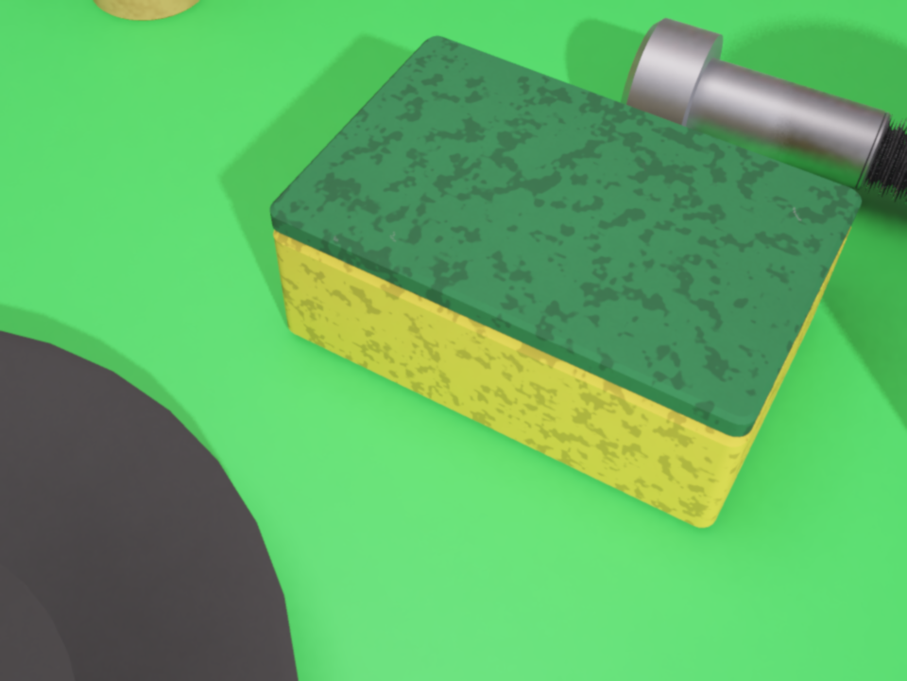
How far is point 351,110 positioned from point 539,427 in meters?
0.116

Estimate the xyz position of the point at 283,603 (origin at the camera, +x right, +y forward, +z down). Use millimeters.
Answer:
(-29, 193, 45)

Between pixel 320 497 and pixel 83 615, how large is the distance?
5.0cm

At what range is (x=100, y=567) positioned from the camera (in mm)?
208

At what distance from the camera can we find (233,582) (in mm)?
197

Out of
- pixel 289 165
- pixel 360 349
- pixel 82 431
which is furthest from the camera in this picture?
pixel 289 165

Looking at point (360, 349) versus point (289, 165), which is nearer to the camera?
point (360, 349)

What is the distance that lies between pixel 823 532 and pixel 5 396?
0.537 ft

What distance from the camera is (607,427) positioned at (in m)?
0.215

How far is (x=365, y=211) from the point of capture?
0.223 meters

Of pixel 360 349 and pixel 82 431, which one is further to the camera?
pixel 360 349

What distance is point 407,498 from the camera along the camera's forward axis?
228 millimetres

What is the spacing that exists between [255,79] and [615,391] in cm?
15.2

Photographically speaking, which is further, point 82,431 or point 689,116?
point 689,116

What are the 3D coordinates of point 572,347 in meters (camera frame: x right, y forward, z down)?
(0.021, 0.204, 0.001)

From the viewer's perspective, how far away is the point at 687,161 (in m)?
0.233

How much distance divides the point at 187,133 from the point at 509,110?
96 millimetres

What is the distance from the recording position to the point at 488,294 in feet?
0.689

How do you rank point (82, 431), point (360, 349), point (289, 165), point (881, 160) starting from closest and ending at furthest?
point (82, 431)
point (360, 349)
point (881, 160)
point (289, 165)

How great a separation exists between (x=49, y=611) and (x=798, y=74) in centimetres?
23.3

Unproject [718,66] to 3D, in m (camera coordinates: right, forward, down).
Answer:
(0.064, 0.274, -0.066)

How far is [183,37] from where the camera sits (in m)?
0.317

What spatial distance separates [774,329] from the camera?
206mm
